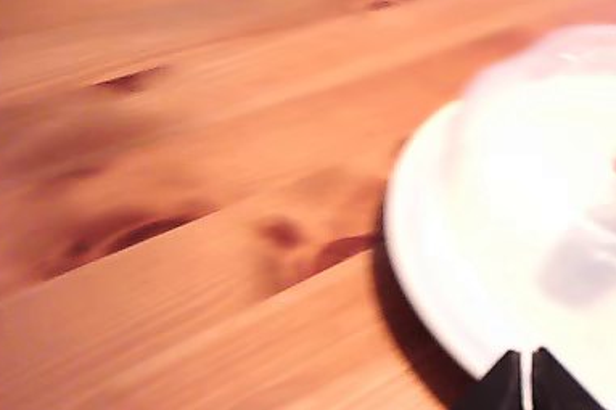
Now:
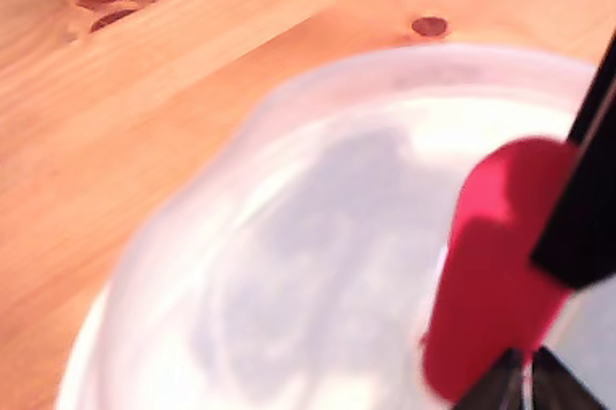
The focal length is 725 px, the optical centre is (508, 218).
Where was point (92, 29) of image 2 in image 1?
[366, 9]
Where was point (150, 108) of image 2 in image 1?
[401, 63]
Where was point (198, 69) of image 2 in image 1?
[433, 46]
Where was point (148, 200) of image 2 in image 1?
[398, 115]
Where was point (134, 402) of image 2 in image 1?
[394, 212]
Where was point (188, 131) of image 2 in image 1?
[424, 81]
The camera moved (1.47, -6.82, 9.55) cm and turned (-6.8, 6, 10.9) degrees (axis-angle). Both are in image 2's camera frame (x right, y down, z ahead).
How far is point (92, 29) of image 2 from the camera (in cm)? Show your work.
Match in image 1: (366, 9)
Lens distortion: small
Without the rotation = (366, 9) rotated by (6.8, -6, -10.9) degrees = (229, -54)
Parallax in x = 229 - 92 = 137 px
Pixels from centre = 229 - 508 = -279 px
Depth = (focal length * move right - pixels from centre * move ahead) / parallax = (725 * 1.47 - (-279) * 9.55) / 137 = (1065.75 - (-2664.45)) / 137 = 3730.2 / 137 = 27.2 cm
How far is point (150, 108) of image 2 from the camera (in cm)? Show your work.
Match in image 1: (401, 63)
Lens distortion: small
Without the rotation = (401, 63) rotated by (6.8, -6, -10.9) degrees = (280, -2)
Parallax in x = 280 - 150 = 130 px
Pixels from centre = 280 - 508 = -228 px
Depth = (focal length * move right - pixels from centre * move ahead) / parallax = (725 * 1.47 - (-228) * 9.55) / 130 = (1065.75 - (-2177.4)) / 130 = 3243.15 / 130 = 24.9 cm
